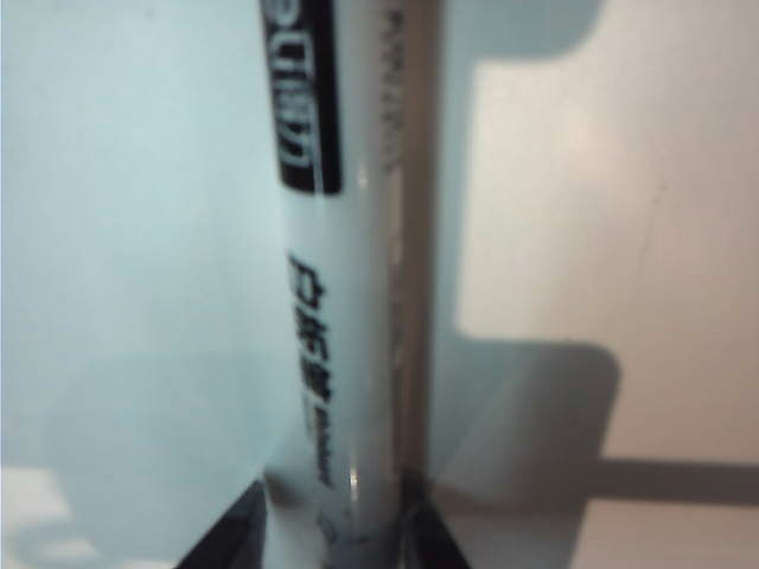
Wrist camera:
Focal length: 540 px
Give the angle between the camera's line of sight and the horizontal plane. 60°.
